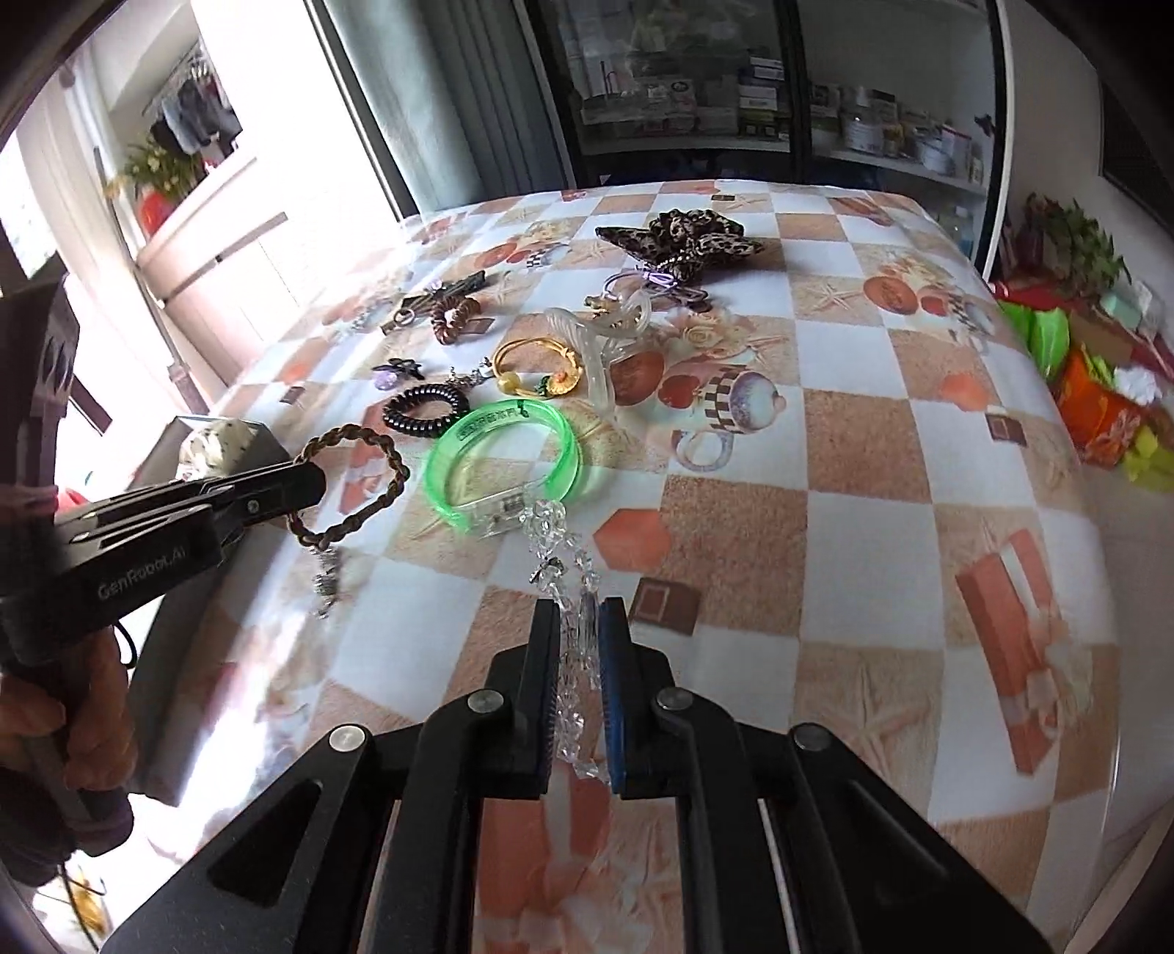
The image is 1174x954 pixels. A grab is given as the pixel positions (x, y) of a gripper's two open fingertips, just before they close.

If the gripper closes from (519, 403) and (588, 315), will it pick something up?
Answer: Yes

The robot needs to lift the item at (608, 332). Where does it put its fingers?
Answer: [[545, 361], [682, 333]]

